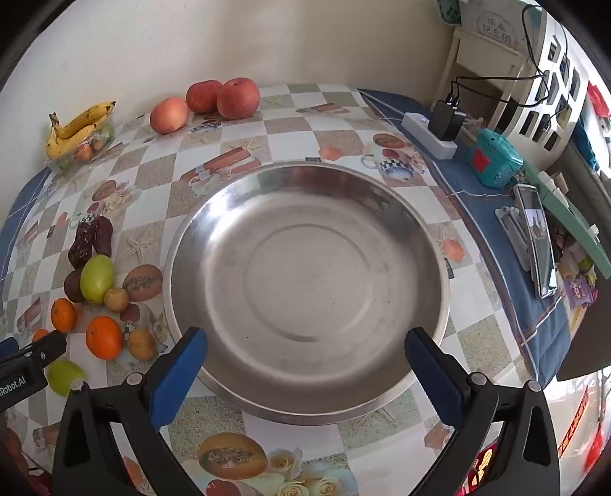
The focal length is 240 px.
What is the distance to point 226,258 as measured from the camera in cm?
19.9

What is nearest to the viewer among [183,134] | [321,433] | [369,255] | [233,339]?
[321,433]

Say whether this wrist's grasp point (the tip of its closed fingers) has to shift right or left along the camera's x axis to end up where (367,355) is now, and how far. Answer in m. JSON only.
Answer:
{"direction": "right", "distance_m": 0.048}

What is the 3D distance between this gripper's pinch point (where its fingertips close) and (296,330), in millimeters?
48

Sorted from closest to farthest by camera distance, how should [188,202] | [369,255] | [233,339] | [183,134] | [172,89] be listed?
[233,339], [369,255], [188,202], [183,134], [172,89]

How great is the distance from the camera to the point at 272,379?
15.1 cm

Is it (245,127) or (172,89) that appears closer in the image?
(245,127)

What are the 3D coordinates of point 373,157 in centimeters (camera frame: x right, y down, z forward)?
(9.2, -13.9, 27.8)

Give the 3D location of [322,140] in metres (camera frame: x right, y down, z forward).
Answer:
(0.024, -0.165, 0.286)

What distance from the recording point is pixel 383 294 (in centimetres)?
19.2

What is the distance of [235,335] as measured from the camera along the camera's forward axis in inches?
6.60

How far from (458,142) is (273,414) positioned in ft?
1.78

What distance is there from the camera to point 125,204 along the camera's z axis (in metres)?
0.23

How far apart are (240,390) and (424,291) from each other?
16.0 cm

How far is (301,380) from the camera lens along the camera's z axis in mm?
153

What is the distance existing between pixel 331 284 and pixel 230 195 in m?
0.12

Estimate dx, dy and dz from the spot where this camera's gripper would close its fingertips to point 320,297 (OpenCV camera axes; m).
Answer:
(0.012, -0.008, 0.060)

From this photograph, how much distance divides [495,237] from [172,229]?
393 mm

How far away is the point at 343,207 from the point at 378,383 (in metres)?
0.17

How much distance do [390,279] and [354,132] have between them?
0.749ft

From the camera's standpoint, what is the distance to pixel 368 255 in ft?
0.69

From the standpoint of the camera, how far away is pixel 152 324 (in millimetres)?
165

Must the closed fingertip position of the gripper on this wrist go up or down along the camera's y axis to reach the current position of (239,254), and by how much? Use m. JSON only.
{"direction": "up", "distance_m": 0.043}

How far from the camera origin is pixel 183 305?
15.5 centimetres

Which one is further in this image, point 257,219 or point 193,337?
point 257,219

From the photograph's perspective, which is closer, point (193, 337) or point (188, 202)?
point (193, 337)

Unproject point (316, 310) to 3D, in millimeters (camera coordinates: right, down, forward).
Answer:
(9, 38, 183)
